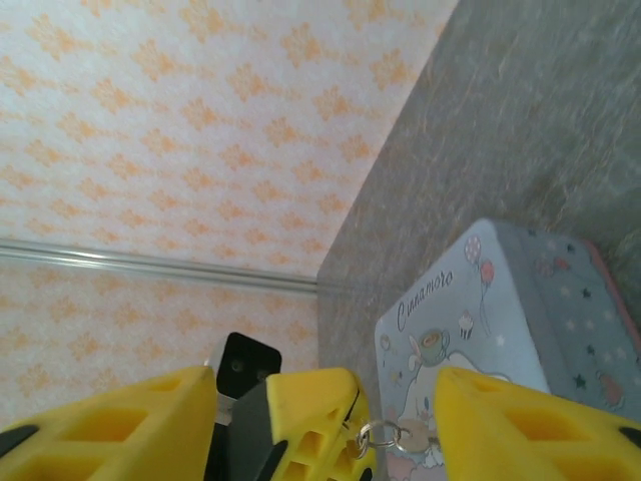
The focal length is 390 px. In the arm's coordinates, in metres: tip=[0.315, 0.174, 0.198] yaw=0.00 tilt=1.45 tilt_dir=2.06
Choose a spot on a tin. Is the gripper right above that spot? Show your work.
Tin: at (501, 301)
Where the gripper would land: right of the picture
Gap right in the picture ≈ -0.059 m
Gap up in the picture ≈ 0.063 m
Picture right, in the arm's axes = (cos(yaw), sin(yaw)) = (cos(0.00), sin(0.00)) = (1.000, 0.000)
Picture up, in the arm's axes = (-sin(yaw), cos(yaw)) = (0.000, 1.000)
Move = gap right * picture right + gap up * picture up = -0.059 * (1.000, 0.000) + 0.063 * (0.000, 1.000) = (-0.059, 0.063) m
New position = tip + move = (0.315, 0.174) + (-0.059, 0.063) = (0.256, 0.237) m
Length of the move = sqrt((-0.059)^2 + 0.063^2) = 0.086 m
Lined up (within 0.02 m)? 0.086 >= 0.02, so no
